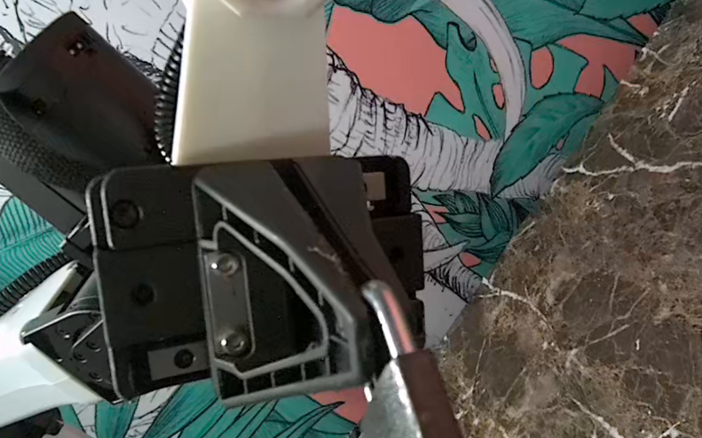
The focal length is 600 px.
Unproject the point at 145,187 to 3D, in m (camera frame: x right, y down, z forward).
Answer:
(-0.055, -0.007, 0.175)

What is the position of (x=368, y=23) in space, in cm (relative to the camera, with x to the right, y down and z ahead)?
(2.6, -20.8, 70.5)

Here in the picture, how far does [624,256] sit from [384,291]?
47.1cm

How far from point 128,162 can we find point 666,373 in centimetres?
38.4

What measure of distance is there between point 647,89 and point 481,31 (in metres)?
0.206

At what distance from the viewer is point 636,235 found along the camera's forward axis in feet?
1.714

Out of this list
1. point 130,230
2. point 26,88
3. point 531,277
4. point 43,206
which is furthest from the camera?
point 531,277

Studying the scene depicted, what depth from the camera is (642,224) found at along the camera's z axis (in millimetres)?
524

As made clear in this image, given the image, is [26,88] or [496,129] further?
[496,129]

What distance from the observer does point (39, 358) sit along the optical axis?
314 mm

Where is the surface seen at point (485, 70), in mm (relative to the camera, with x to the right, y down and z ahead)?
(171, -170, 733)

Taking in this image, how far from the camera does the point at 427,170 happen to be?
0.754 metres

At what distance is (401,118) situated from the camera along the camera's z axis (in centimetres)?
73.4

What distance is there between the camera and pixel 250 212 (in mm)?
153

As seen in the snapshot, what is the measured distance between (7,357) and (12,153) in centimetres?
12.8

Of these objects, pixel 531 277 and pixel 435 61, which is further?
pixel 435 61

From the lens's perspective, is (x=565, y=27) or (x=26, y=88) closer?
(x=26, y=88)

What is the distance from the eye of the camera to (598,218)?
1.929ft

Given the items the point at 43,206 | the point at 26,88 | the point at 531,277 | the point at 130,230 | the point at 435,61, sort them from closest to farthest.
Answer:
the point at 130,230 < the point at 26,88 < the point at 43,206 < the point at 531,277 < the point at 435,61

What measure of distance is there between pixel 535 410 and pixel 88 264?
39.6 centimetres

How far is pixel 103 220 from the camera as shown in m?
0.176

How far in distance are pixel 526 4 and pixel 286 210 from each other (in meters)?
0.659

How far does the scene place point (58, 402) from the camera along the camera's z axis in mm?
339
